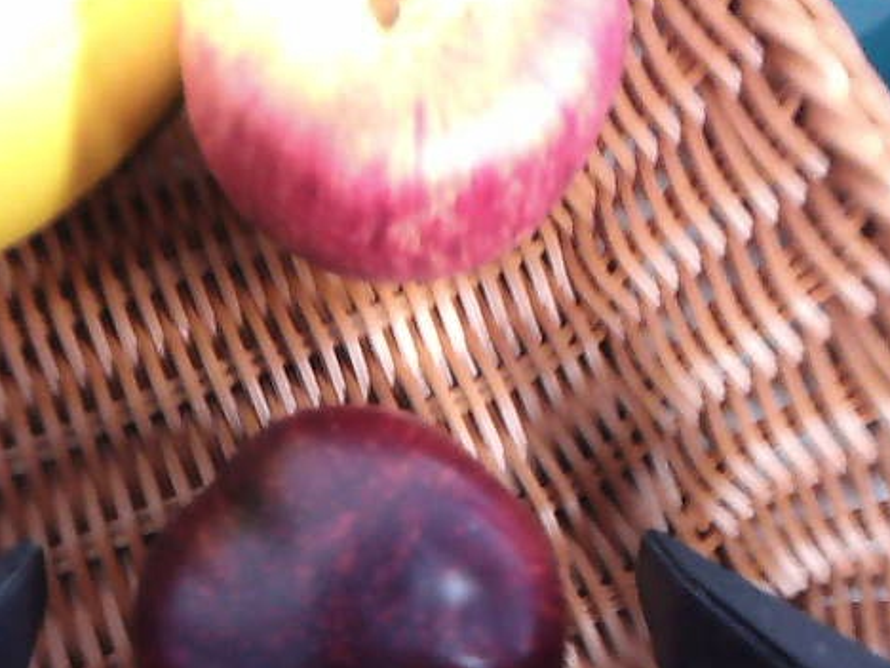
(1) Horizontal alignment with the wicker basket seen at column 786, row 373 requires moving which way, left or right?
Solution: right
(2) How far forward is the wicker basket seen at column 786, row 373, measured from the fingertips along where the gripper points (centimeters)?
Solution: 3.0 cm
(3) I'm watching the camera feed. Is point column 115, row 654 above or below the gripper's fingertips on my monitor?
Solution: below
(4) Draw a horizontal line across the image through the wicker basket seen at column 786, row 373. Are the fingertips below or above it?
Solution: below
